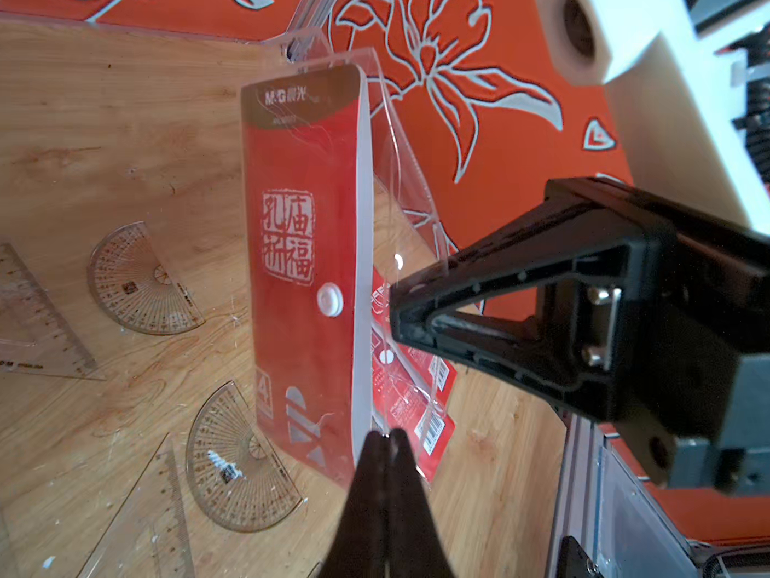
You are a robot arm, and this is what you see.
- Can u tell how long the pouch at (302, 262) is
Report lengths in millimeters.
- ~163mm
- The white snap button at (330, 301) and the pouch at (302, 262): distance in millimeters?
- ~19mm
